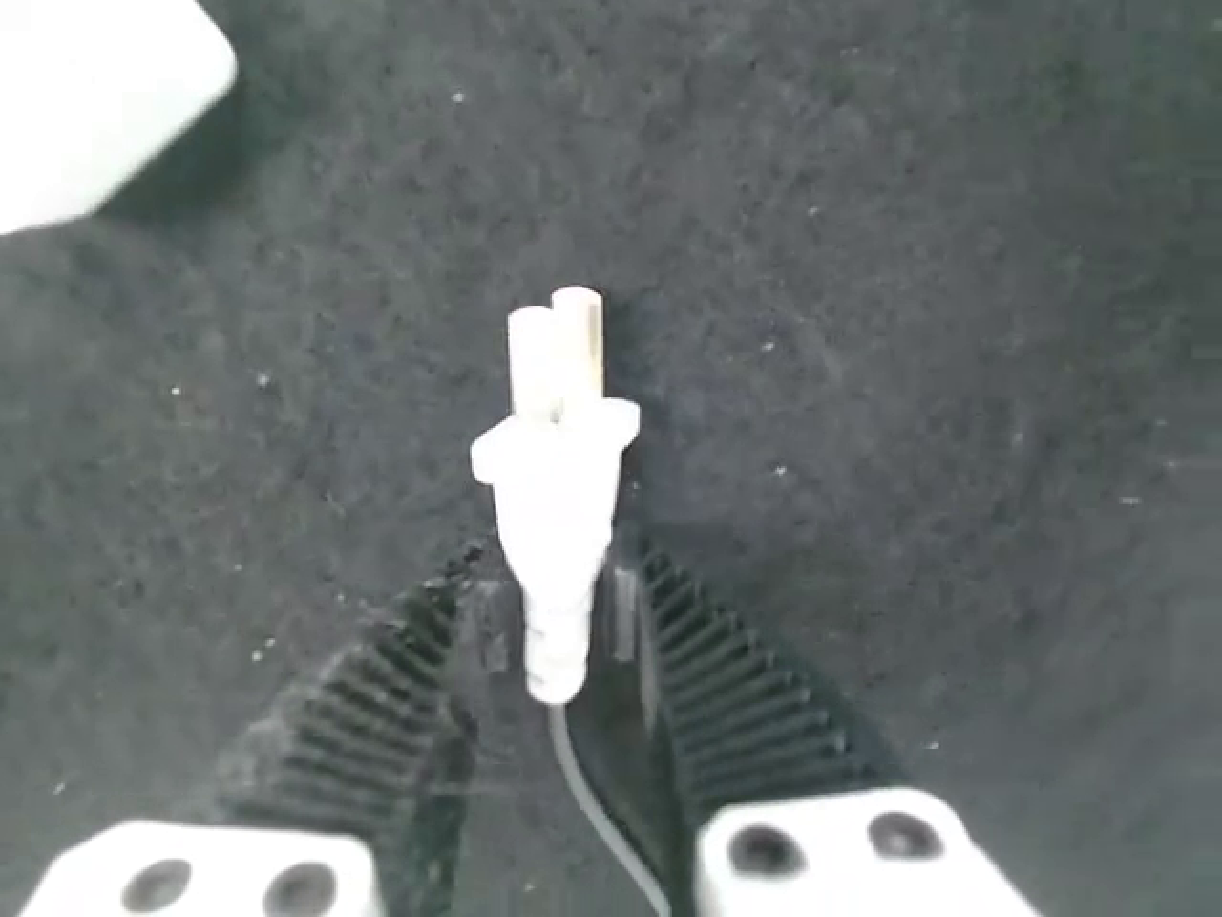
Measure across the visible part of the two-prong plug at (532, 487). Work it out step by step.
True size ≈ 1.8 cm
Edges: (474, 475), (614, 506)
Apparent size = sqrt((614 - 474)^2 + (506 - 475)^2) = 143 px
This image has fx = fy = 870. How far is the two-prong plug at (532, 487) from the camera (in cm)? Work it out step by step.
Distance from the camera = focal length * true size / apparent size = 870 * 1.8 / 143 = 11.0 cm
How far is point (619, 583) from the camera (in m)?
0.113
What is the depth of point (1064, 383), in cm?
11.7
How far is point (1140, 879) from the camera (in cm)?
14.8
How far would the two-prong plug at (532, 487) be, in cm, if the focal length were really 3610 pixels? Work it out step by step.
Distance from the camera = focal length * true size / apparent size = 3610 * 1.8 / 143 = 45.4 cm
